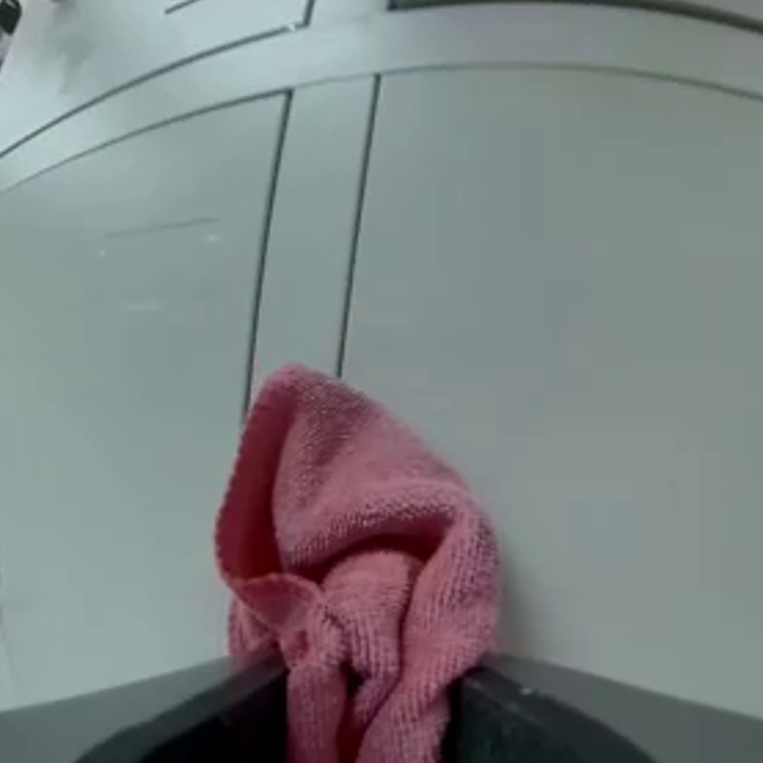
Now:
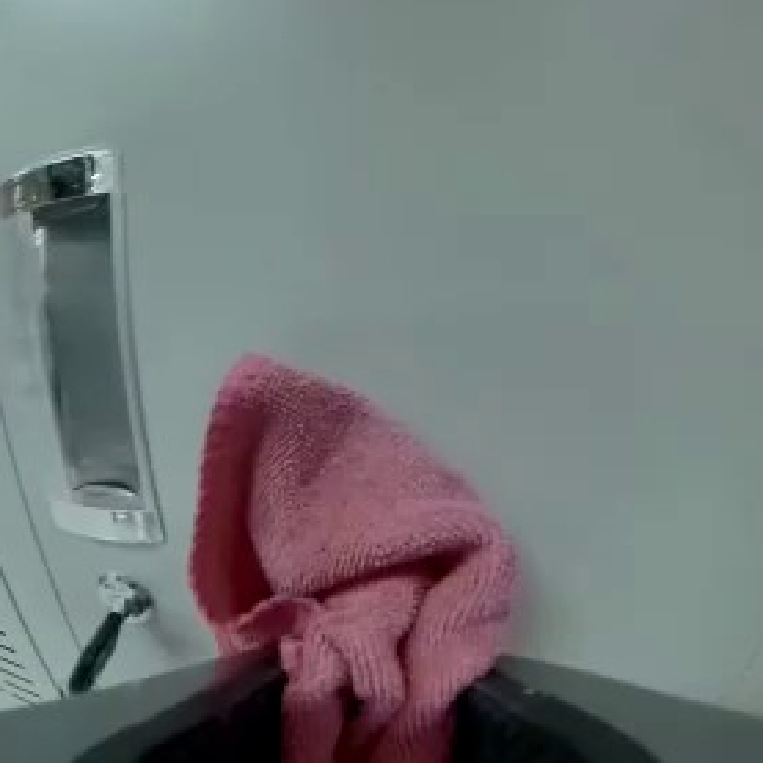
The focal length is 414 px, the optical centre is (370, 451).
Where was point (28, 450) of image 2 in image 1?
hidden
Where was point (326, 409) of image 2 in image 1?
moved
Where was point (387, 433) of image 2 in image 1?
moved
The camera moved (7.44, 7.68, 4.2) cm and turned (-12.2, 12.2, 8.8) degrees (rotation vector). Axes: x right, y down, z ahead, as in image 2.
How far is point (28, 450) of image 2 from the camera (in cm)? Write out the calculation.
Match in image 1: hidden, so can't triangulate
Depth ≈ 10.7 cm
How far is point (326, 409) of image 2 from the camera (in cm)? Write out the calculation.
Match in image 1: it moved, so can't triangulate
Depth ≈ 10.5 cm
